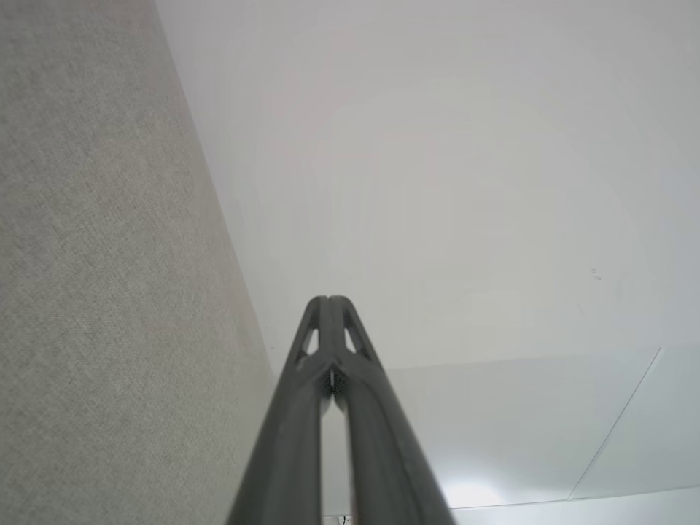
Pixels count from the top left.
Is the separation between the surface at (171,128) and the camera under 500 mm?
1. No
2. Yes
2.
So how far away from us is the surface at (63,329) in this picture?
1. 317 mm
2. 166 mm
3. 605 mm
2.
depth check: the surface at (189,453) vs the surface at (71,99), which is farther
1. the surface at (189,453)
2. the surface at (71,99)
1.
